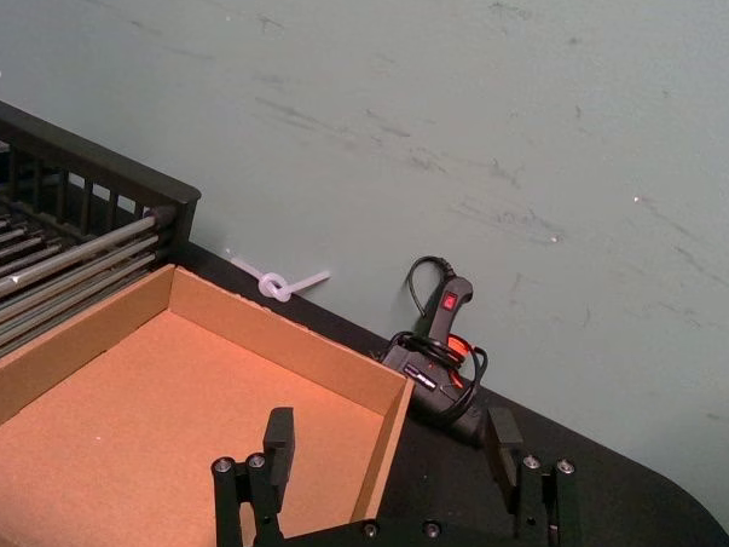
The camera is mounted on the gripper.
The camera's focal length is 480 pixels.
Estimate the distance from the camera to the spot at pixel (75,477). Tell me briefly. The depth is 0.240m.
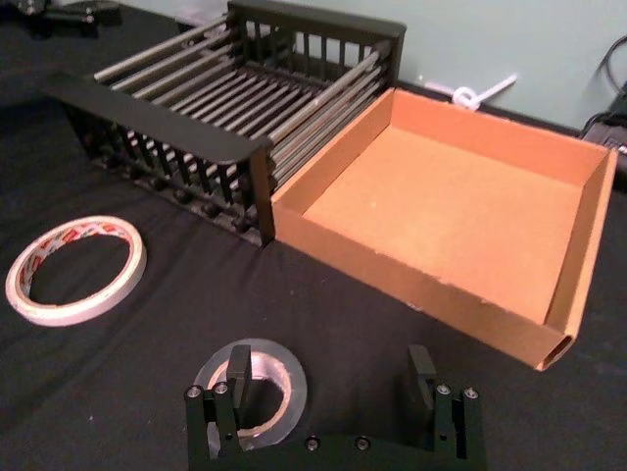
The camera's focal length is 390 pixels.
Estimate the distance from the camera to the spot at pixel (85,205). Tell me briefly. The depth is 0.333m.
